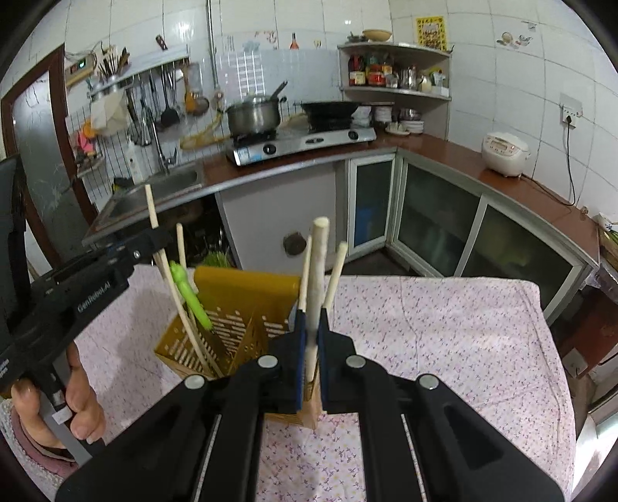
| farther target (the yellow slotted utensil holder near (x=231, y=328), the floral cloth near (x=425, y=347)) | the floral cloth |
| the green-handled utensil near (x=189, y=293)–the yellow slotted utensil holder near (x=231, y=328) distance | 65 millimetres |
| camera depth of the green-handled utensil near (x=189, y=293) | 209 millimetres |
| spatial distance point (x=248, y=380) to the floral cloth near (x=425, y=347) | 305 millimetres |
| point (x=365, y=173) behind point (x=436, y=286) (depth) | 728 millimetres |
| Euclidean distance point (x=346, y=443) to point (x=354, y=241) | 1197 millimetres |
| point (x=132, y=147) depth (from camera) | 924 millimetres |
